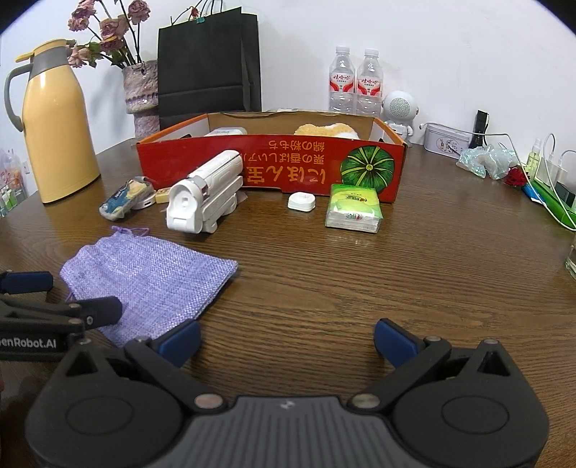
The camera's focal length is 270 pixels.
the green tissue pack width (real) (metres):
0.050
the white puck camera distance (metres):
0.271
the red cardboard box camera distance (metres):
0.280
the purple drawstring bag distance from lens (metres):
0.177
